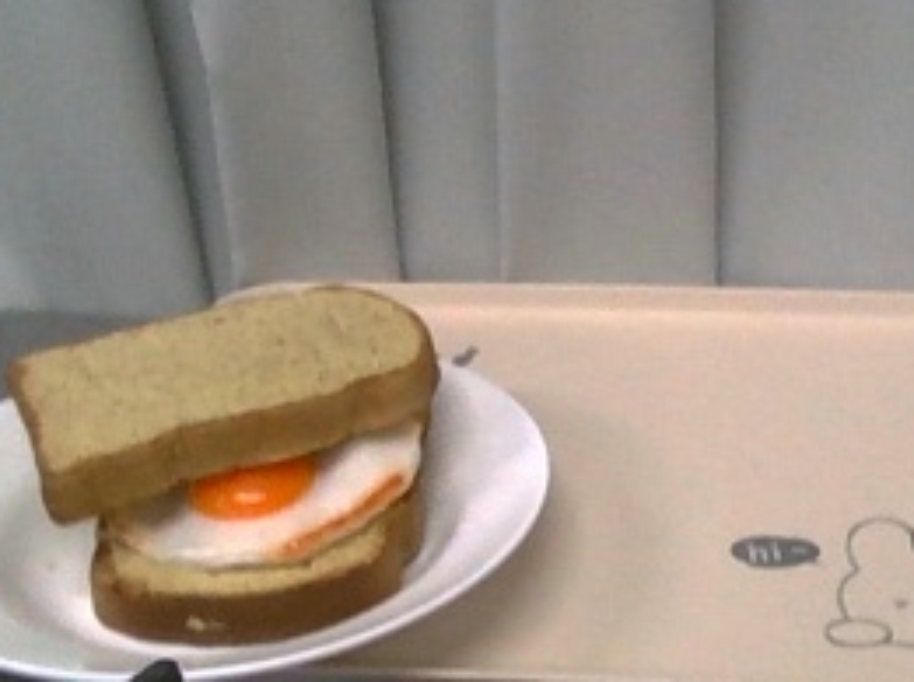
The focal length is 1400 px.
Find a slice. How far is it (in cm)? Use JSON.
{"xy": [145, 596], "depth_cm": 44.5}
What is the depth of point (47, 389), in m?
0.468
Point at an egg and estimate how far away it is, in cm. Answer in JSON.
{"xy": [253, 515], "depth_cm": 46.6}
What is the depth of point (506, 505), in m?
0.501
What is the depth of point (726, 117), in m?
0.615
